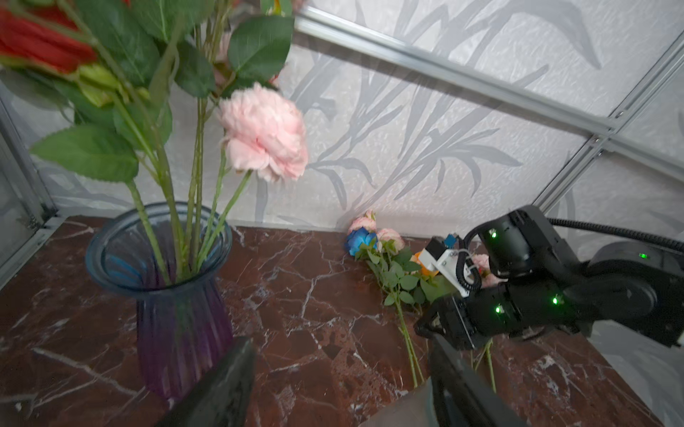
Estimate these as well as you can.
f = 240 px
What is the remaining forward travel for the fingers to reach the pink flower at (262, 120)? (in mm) ~116 millimetres
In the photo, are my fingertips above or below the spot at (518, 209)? Below
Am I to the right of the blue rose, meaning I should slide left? No
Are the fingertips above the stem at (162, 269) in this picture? No
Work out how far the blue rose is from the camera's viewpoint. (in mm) ~537 millimetres
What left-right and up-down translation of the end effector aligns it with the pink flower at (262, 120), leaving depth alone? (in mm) Left: 53 millimetres and up: 66 millimetres
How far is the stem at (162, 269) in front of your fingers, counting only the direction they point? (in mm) ~129 millimetres
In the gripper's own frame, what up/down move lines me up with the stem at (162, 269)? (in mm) Down: 65 millimetres
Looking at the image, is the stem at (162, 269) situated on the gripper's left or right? Left
